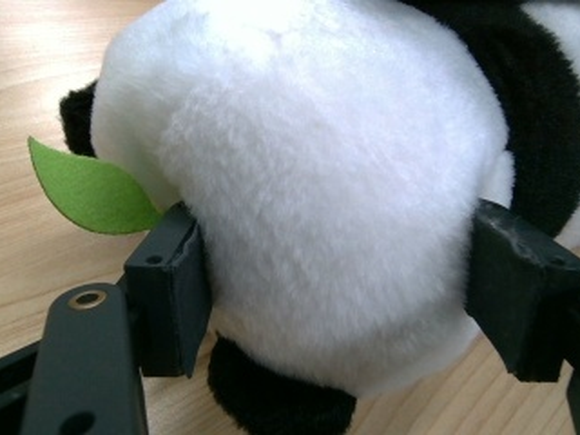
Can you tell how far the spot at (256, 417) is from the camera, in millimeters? 100 mm
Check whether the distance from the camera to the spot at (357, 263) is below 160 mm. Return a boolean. True
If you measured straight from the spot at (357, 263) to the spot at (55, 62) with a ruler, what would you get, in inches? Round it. 9 in
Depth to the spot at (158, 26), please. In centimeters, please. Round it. 11 cm
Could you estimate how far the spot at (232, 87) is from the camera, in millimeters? 94 mm
